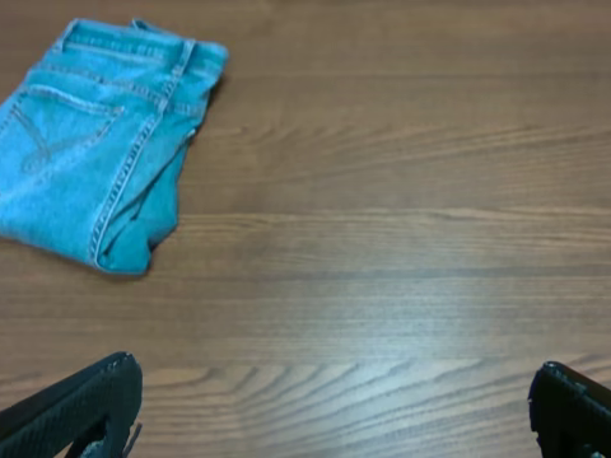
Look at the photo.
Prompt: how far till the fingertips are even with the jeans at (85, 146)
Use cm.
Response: Roughly 35.4 cm.

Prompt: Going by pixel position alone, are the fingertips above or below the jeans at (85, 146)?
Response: Below.

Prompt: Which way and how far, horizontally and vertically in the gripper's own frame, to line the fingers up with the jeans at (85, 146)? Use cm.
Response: Left by 26.5 cm, down by 3.9 cm.

